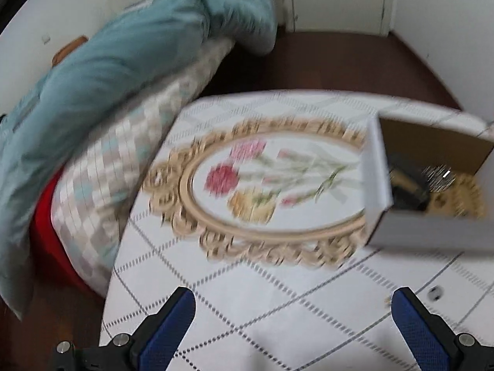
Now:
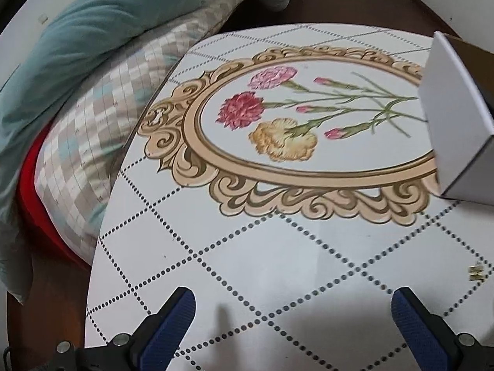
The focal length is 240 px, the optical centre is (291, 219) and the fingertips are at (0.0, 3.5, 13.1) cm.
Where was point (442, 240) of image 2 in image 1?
[362, 279]
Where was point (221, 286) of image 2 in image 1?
[207, 308]
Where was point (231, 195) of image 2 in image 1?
[215, 246]
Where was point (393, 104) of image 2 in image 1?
[337, 173]
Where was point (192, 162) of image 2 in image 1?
[187, 218]
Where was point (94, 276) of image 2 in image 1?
[109, 300]
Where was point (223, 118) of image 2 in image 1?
[209, 186]
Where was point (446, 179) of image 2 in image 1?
[368, 233]
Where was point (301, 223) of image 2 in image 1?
[261, 268]
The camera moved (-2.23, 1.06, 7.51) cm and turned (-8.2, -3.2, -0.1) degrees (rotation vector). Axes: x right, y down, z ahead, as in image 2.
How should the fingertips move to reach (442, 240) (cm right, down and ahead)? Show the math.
Match in image 1: (362, 279)
Lens distortion: too large to triangulate
Depth ~ 13.8 cm
Right of the camera ~ 10.1 cm
Down from the camera ~ 1.4 cm
Offset = (right, down, depth) - fingertips = (10.1, 1.4, 13.8) - (0.0, 3.5, 13.1) = (10.1, -2.1, 0.7) cm
Would the fingertips close on that exact spot? no
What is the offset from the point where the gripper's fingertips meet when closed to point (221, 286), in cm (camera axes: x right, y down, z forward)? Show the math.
Match in image 1: (207, 308)
Lens distortion: too large to triangulate
Depth ~ 14.4 cm
Right of the camera ~ -4.5 cm
Down from the camera ~ 4.3 cm
Offset = (right, down, depth) - fingertips = (-4.5, 4.3, 14.4) - (0.0, 3.5, 13.1) = (-4.5, 0.8, 1.3) cm
Would the fingertips close on that exact spot? maybe
